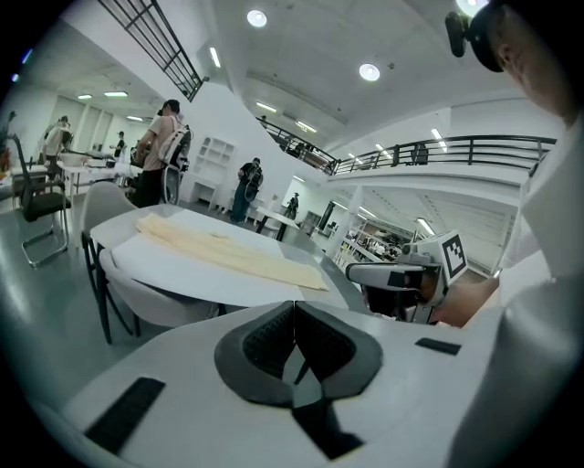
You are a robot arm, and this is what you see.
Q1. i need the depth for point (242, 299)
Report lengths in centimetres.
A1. 40.2 cm

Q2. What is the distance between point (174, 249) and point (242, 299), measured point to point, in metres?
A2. 0.336 m

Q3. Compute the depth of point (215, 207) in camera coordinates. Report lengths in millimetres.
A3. 3758 mm

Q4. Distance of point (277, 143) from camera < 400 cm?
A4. nope

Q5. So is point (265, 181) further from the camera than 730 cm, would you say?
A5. nope

